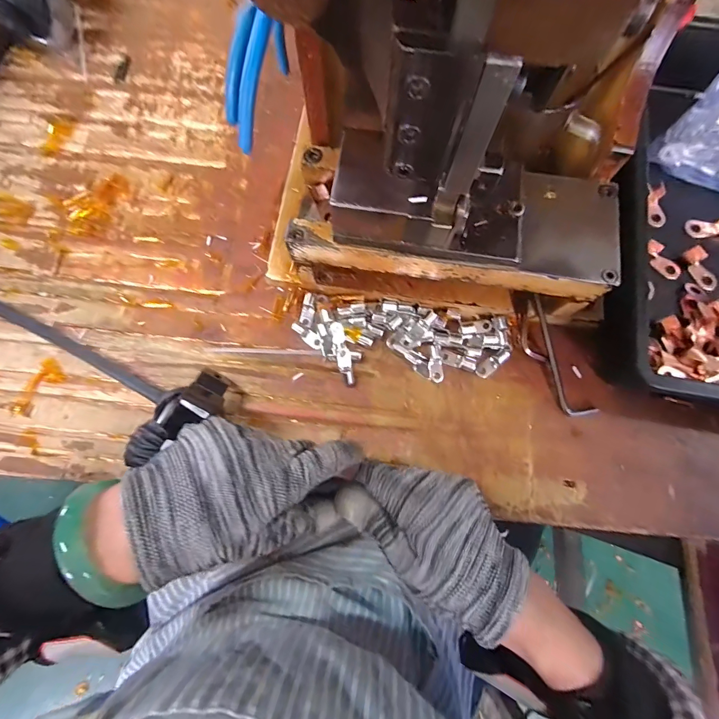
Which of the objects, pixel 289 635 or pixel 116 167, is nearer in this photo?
pixel 289 635

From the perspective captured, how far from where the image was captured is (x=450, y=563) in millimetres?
194

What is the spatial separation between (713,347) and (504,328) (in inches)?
7.27

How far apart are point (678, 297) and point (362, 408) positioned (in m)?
0.311

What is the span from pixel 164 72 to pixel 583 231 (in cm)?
46.2

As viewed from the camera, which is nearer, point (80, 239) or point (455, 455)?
point (455, 455)

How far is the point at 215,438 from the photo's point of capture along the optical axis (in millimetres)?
202

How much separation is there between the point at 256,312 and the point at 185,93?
0.890 ft

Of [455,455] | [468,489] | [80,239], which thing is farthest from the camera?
[80,239]

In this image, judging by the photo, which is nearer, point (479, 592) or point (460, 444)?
point (479, 592)

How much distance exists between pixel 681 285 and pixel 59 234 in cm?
59.8

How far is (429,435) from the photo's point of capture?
30.7 cm

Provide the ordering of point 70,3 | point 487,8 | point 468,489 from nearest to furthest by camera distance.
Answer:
1. point 487,8
2. point 468,489
3. point 70,3

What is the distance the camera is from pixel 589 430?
1.009ft

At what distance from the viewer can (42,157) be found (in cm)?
37.0

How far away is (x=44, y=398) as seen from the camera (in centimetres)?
31.5

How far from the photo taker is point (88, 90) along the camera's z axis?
0.394 meters

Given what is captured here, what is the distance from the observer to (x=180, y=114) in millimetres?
385

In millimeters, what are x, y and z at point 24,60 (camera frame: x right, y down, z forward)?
(-371, -331, 396)

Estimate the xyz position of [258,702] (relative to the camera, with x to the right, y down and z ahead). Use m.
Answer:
(-0.050, 0.170, 0.178)

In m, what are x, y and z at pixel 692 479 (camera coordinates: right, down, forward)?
(0.281, 0.101, 0.302)

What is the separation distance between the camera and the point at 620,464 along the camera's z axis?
0.304 metres

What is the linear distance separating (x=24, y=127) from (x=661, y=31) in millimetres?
567
